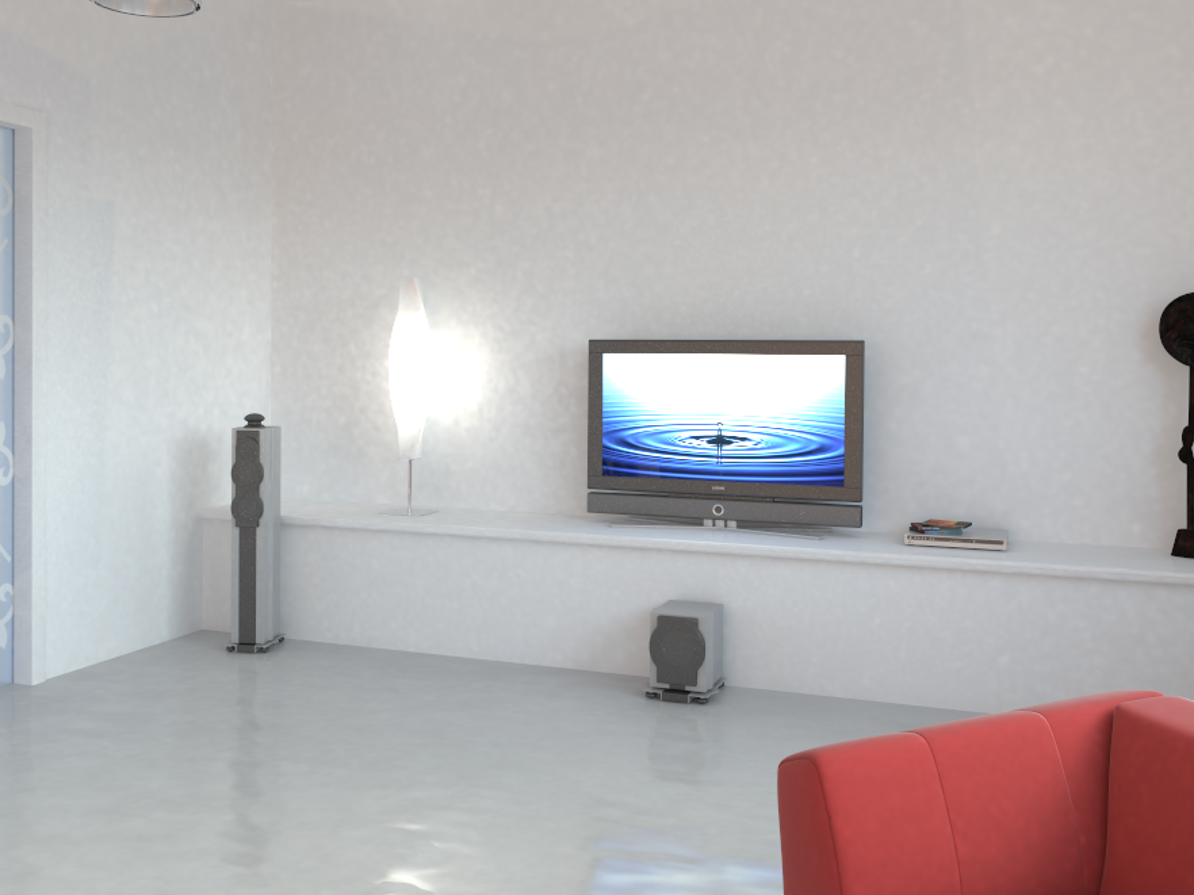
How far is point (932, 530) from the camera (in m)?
5.449
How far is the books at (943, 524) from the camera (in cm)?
543.7
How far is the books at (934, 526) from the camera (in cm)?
546.0
